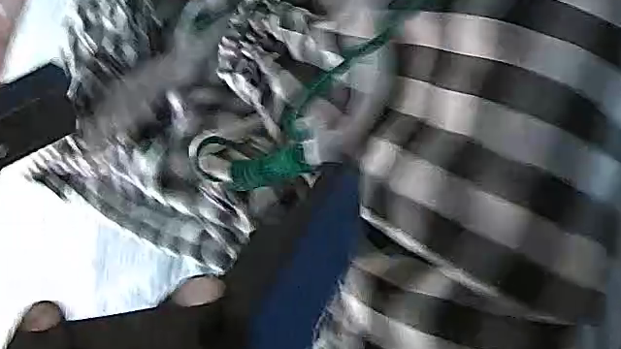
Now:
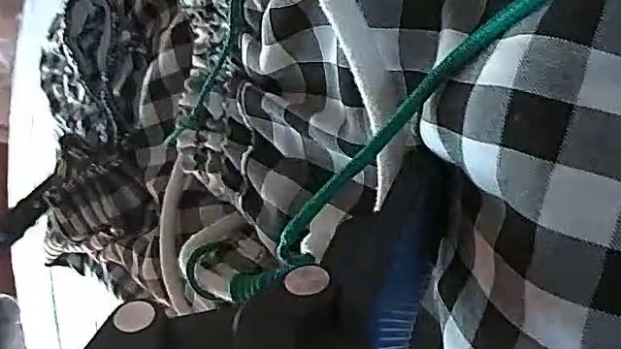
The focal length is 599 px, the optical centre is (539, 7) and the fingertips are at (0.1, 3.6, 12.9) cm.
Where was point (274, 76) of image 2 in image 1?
out of view
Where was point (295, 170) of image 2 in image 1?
[301, 70]
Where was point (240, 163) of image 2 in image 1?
[265, 66]
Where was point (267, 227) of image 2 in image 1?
[274, 115]
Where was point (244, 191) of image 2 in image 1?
[262, 87]
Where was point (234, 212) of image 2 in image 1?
[248, 112]
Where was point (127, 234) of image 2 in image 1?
[134, 141]
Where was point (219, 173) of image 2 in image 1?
[247, 74]
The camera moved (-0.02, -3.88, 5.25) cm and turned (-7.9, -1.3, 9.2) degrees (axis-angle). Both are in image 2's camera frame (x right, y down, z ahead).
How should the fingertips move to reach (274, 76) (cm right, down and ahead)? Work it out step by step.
Match in image 1: out of view, so can't triangulate
Estimated depth ≈ 15.6 cm
Right of the camera ≈ -7.4 cm
Down from the camera ≈ 1.9 cm
From the fingertips = (right, down, depth) - fingertips = (-7.4, 1.9, 15.6) - (0.1, 3.6, 12.9) = (-7.5, -1.7, 2.7) cm
Between the fingers? no
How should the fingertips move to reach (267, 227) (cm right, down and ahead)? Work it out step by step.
Match in image 1: (274, 115)
Lens distortion: too large to triangulate
Estimated depth ≈ 14.6 cm
Right of the camera ≈ -7.5 cm
Down from the camera ≈ 6.1 cm
From the fingertips = (right, down, depth) - fingertips = (-7.5, 6.1, 14.6) - (0.1, 3.6, 12.9) = (-7.6, 2.5, 1.7) cm
Between the fingers? no
